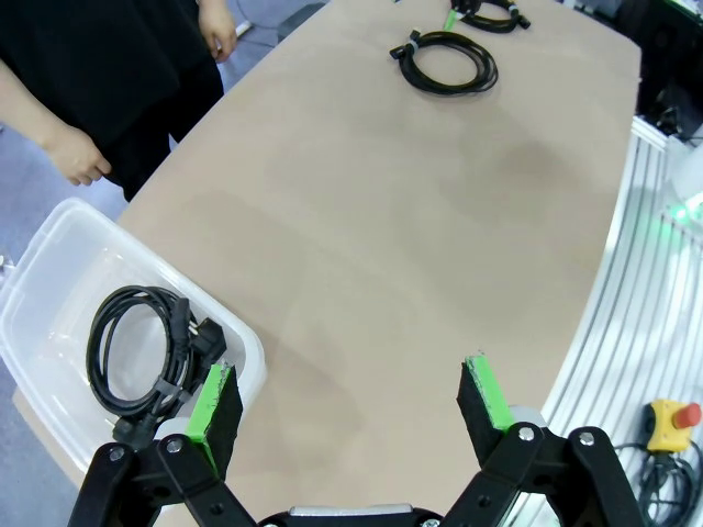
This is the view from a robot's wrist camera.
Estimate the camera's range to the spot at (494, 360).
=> Approx. 41.1 cm.
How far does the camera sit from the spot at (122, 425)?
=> Approx. 34.2 cm.
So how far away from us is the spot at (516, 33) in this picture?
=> Approx. 60.2 cm.
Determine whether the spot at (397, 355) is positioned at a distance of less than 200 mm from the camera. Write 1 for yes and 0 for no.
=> 0
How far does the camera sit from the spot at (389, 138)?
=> Approx. 52.1 cm.
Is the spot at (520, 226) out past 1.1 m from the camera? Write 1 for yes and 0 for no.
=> 0
